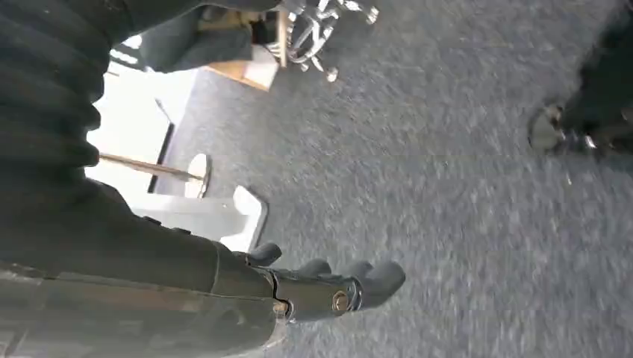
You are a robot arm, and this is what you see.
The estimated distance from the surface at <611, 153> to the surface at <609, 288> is 16.1 cm.
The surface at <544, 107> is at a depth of 45.9 cm.
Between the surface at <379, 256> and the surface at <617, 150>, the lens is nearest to the surface at <617, 150>.
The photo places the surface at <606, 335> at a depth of 36.8 cm.
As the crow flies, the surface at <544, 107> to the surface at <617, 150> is 10.8 cm.
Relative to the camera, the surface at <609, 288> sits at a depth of 37.2 cm.
